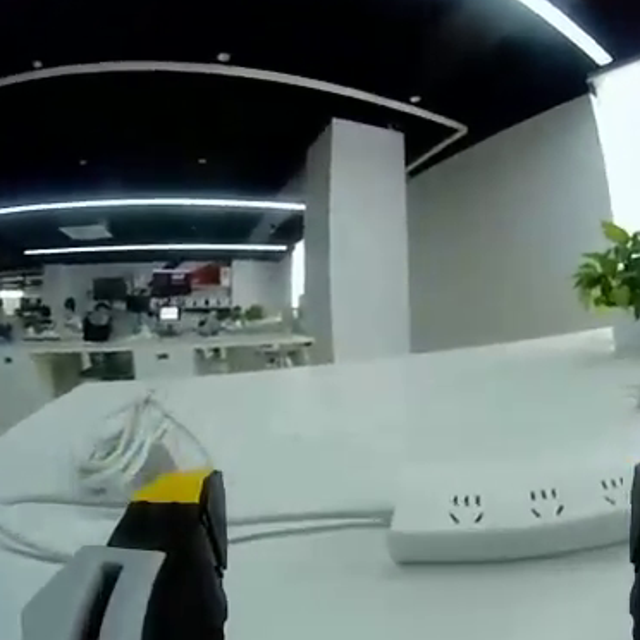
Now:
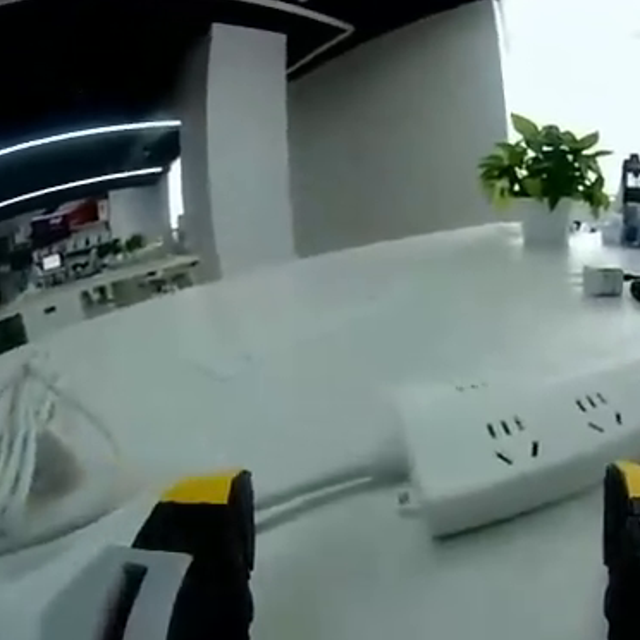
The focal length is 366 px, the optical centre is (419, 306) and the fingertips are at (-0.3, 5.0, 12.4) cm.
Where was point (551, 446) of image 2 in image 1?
[496, 520]
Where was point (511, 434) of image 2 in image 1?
[470, 506]
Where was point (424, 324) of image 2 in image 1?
[476, 423]
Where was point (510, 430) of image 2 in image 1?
[469, 504]
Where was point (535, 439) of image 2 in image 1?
[482, 513]
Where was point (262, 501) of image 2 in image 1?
[270, 517]
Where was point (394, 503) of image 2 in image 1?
[381, 538]
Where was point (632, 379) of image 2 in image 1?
[595, 479]
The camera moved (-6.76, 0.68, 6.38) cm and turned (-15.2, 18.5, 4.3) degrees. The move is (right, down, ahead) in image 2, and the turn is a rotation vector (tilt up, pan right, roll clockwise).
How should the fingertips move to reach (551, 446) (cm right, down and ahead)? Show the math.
Match in image 1: (496, 520)
Lens distortion: noticeable, but triangulation still works here
Without the rotation = (496, 520) rotated by (15.2, -18.5, -4.3) degrees = (385, 401)
Shift in x = 385 - 551 = -166 px
Pixels from centre = 385 - 419 = -34 px
Depth = (focal length * move right - pixels from centre * move ahead) / shift = (366 * (-6.76) - (-34) * 6.38) / (-166) = (-2474.16 - (-216.92)) / (-166) = -2257.24 / (-166) = 13.6 cm
Right of the camera: about 5.4 cm
Down from the camera: about 5.8 cm
Offset = (right, down, depth) - fingertips = (5.4, 5.8, 13.6) - (-0.3, 5.0, 12.4) = (5.7, 0.8, 1.2) cm
Between the fingers? no
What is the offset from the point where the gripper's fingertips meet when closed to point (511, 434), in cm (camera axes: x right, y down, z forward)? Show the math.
Match in image 1: (470, 506)
Lens distortion: noticeable, but triangulation still works here
Without the rotation = (470, 506) rotated by (15.2, -18.5, -4.3) degrees = (361, 394)
Shift in x = 361 - 511 = -150 px
Pixels from centre = 361 - 419 = -58 px
Depth = (focal length * move right - pixels from centre * move ahead) / shift = (366 * (-6.76) - (-58) * 6.38) / (-150) = (-2474.16 - (-370.04)) / (-150) = -2104.12 / (-150) = 14.0 cm
Right of the camera: about 3.8 cm
Down from the camera: about 5.3 cm
Offset = (right, down, depth) - fingertips = (3.8, 5.3, 14.0) - (-0.3, 5.0, 12.4) = (4.1, 0.3, 1.6) cm
Between the fingers? no
